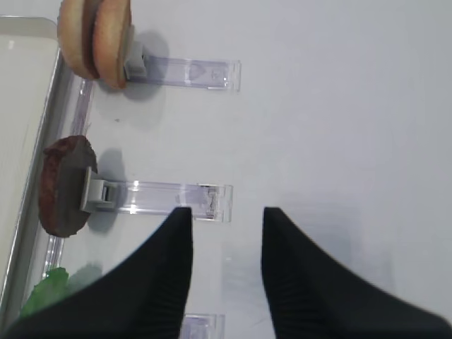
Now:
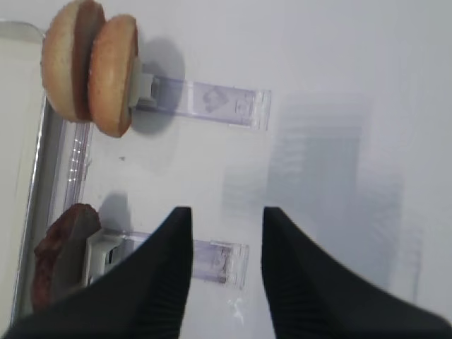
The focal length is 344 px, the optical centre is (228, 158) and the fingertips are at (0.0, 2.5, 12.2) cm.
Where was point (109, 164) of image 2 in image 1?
[105, 125]
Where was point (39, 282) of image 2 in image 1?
[47, 172]
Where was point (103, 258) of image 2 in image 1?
[100, 189]
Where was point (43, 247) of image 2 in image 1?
[51, 147]
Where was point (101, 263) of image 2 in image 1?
[98, 193]
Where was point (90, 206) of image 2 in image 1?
[89, 143]
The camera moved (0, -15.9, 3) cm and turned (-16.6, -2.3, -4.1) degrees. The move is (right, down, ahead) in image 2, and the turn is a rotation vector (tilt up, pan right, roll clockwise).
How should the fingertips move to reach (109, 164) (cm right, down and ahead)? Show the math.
Same point in image 1: (105, 125)
Lens distortion: small
Without the rotation = (105, 125) rotated by (16.6, 2.3, 4.1) degrees = (118, 11)
Parallax in y = 11 − 164 = -153 px
Pixels from centre = 11 − 158 = -147 px
Depth = (focal length × move down − pixels from centre × move ahead) / parallax = (344 × (-15.9) − (-147) × 3) / (-153) = (-5469.6 − (-441)) / (-153) = -5028.6 / (-153) = 32.9 cm
Right of the camera = (x − centre x) × depth / focal length = (109 − 228) × 32.9 / 344 = -11.4 cm
Down from the camera = (y − centre y) × depth / focal length = (164 − 158) × 32.9 / 344 = 0.6 cm
Offset = (right, down, depth) − fingertips = (-11.4, 0.6, 32.9) − (0.0, 2.5, 12.2) = (-11.4, -1.9, 20.7) cm
If I closed now, would that point be between the fingertips? no
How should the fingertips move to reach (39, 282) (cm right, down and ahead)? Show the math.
Same point in image 1: (47, 172)
Lens distortion: small
Without the rotation = (47, 172) rotated by (16.6, 2.3, 4.1) degrees = (61, 58)
Parallax in y = 58 − 282 = -224 px
Pixels from centre = 58 − 158 = -100 px
Depth = (focal length × move down − pixels from centre × move ahead) / parallax = (344 × (-15.9) − (-100) × 3) / (-224) = (-5469.6 − (-300)) / (-224) = -5169.6 / (-224) = 23.1 cm
Right of the camera ≈ -12.5 cm
Down from the camera ≈ 8.2 cm
Offset = (right, down, depth) − fingertips = (-12.5, 8.2, 23.1) − (0.0, 2.5, 12.2) = (-12.5, 5.7, 10.9) cm
If I closed now, would that point be between the fingertips? no
